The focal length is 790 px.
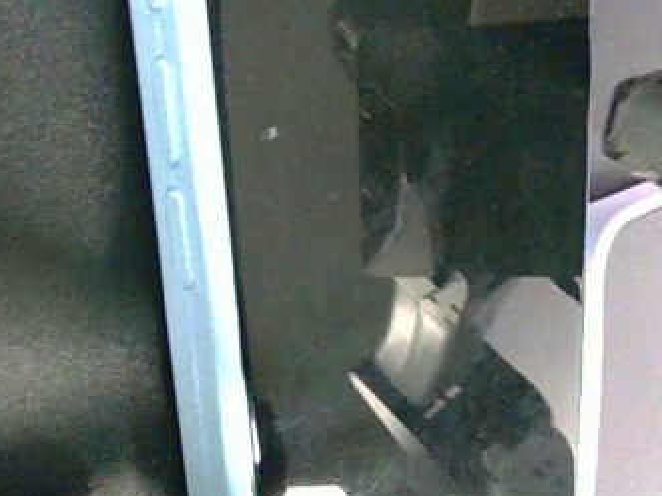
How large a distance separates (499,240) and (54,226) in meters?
0.067

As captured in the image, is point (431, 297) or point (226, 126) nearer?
point (226, 126)

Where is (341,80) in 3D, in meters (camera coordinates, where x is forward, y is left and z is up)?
(0.097, -0.001, 0.020)

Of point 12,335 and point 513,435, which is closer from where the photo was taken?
point 12,335

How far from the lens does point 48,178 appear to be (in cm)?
8.4

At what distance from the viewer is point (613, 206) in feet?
0.602

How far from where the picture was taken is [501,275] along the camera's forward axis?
12.4cm

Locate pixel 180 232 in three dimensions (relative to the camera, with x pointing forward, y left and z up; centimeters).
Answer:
(9.0, 1.7, 0.2)

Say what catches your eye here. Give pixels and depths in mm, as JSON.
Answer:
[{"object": "phone case", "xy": [190, 265], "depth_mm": 91}]

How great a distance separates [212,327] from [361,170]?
0.090ft

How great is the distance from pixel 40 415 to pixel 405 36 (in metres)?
0.064

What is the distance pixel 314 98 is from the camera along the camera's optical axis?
3.71 inches

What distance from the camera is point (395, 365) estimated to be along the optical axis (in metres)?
0.110

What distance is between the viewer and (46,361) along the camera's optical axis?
0.086 m

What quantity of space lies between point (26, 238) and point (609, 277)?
135 mm

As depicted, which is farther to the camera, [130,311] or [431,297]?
[431,297]

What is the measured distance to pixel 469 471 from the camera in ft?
0.416

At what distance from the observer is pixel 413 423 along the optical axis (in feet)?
0.376
